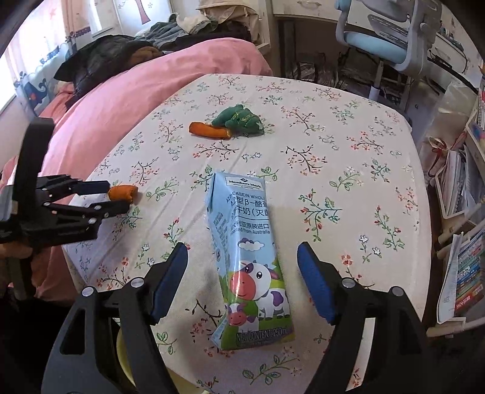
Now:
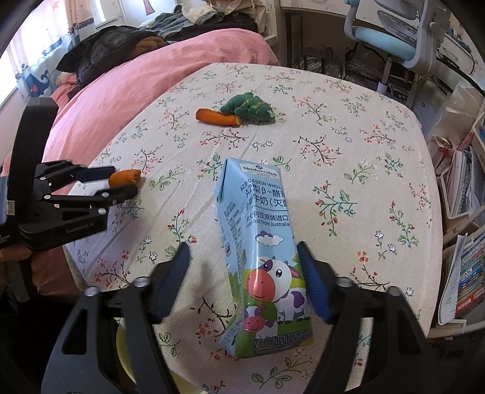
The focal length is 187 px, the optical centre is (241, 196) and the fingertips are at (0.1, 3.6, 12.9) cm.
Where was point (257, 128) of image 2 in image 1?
[247, 140]
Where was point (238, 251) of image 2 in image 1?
[226, 256]
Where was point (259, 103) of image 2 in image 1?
[248, 115]
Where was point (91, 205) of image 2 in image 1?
[84, 215]
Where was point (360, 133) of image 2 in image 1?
[347, 141]
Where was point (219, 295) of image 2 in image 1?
[211, 297]
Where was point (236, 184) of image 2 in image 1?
[223, 196]
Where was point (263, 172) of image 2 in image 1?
[247, 185]
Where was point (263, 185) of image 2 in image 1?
[246, 197]
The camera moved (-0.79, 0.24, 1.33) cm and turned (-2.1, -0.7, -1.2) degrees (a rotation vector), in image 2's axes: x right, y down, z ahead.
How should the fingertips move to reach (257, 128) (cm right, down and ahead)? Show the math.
Same point in image 1: (247, 140)
Lens distortion: small
Without the rotation = (247, 140) rotated by (2.1, 0.7, 1.2) degrees = (251, 133)
Shift in x = 251 - 257 = -6 px, too small to triangulate
Estimated depth ≈ 22.2 cm
Right of the camera ≈ 2.0 cm
Down from the camera ≈ -8.5 cm
Offset = (right, down, depth) - fingertips = (2.0, -8.5, 22.2) - (0.1, 3.6, 12.9) = (1.9, -12.1, 9.3) cm
Between the fingers? no
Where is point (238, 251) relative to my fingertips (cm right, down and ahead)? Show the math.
Same point in image 1: (226, 256)
Lens distortion: small
Without the rotation = (226, 256) rotated by (2.1, 0.7, 1.2) degrees = (227, 248)
Shift in x = 227 - 238 = -11 px
Pixels from centre = 227 - 241 = -14 px
Depth = (focal length · move right - pixels from centre · move ahead) / shift = (187 · (-0.79) - (-14) · 1.33) / (-11) = (-147.73 - (-18.62)) / (-11) = -129.11 / (-11) = 11.7 cm
Right of the camera = (x - centre x) · depth / focal length = (238 - 241) · 11.7 / 187 = -0.2 cm
Down from the camera = (y - centre y) · depth / focal length = (251 - 196) · 11.7 / 187 = 3.4 cm
Offset = (right, down, depth) - fingertips = (-0.2, 3.4, 11.7) - (0.1, 3.6, 12.9) = (-0.3, -0.2, -1.2) cm
Between the fingers? yes
